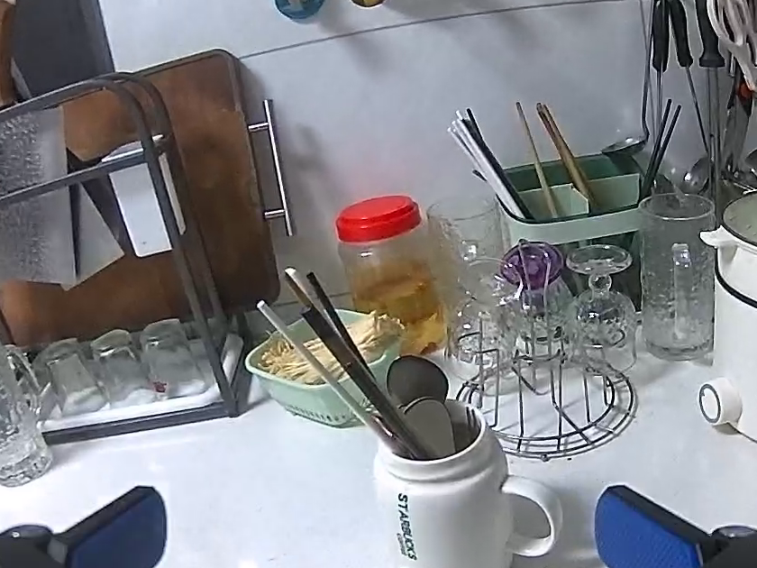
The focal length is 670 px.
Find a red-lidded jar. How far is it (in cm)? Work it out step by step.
Location: (383, 240)
Edge pixels: (348, 285), (432, 268)
Apparent size = √((432 - 348)² + (285 - 268)²) = 86 px
Actual size ≈ 9.2 cm
Depth = focal length × actual size / apparent size = 670 × 9.2 / 86 = 71.7 cm
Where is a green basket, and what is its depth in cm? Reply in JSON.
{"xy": [308, 398], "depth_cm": 62.0}
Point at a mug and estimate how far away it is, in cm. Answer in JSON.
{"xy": [453, 541], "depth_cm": 39.6}
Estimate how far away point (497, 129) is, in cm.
72.4
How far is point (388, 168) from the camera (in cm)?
74.6
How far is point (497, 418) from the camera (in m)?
0.605
